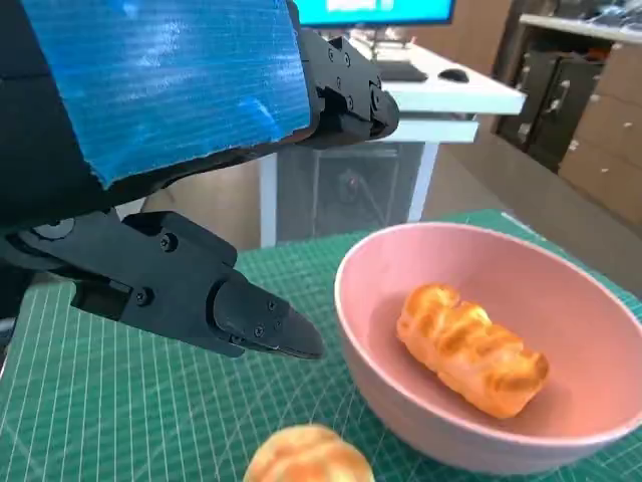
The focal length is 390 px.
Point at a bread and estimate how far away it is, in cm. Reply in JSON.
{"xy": [483, 360], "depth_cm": 27.0}
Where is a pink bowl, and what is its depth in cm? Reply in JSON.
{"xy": [532, 291], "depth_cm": 31.7}
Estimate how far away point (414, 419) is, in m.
0.197
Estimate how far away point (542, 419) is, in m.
0.257
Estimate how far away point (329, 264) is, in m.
0.438
